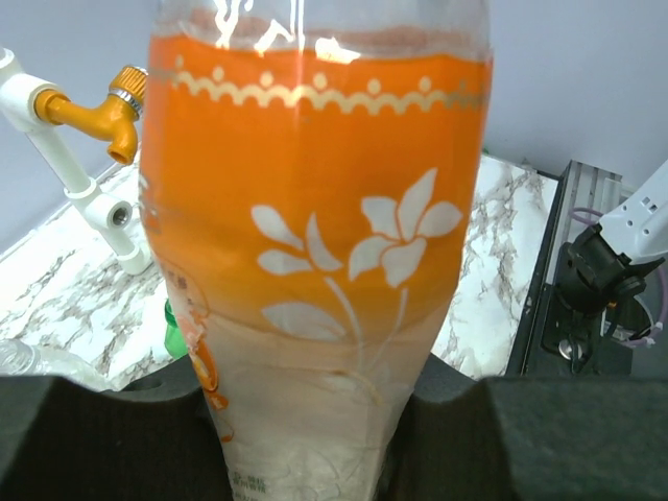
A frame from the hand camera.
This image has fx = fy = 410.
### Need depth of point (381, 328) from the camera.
about 63 mm

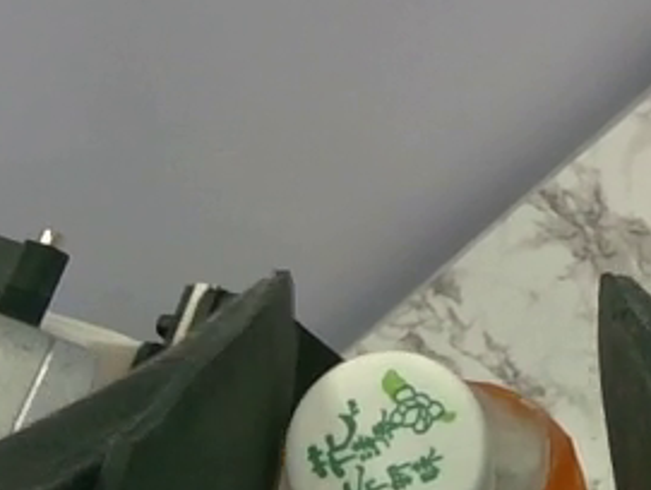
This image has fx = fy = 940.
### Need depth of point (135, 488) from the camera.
about 91 mm

